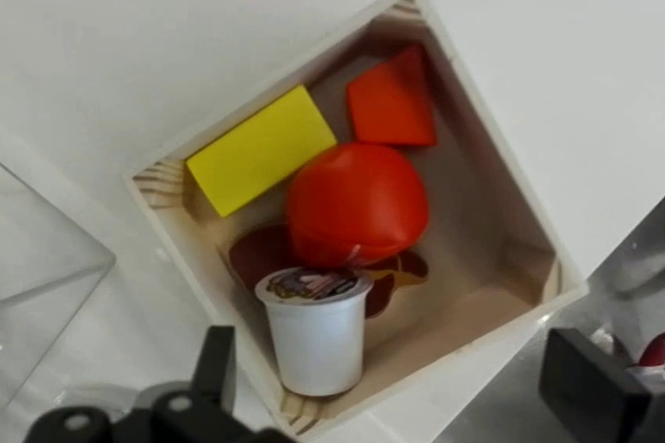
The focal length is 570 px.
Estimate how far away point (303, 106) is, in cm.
23.6
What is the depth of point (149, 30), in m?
0.27
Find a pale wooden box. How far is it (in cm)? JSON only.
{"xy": [466, 323], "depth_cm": 24.4}
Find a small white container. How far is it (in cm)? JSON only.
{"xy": [320, 342], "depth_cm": 23.0}
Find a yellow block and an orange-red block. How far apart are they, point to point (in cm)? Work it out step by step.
Yellow block: at (261, 150), depth: about 24.2 cm
Orange-red block: at (392, 97), depth: about 22.5 cm
Difference in the image plane: about 5.5 cm
Depth difference = 24.2 - 22.5 = 1.7 cm
Straight-line distance = sqrt(difference in the image plane^2 + depth difference^2) = sqrt(5.5^2 + 1.7^2) = 5.8 cm
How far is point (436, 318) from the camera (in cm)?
27.0
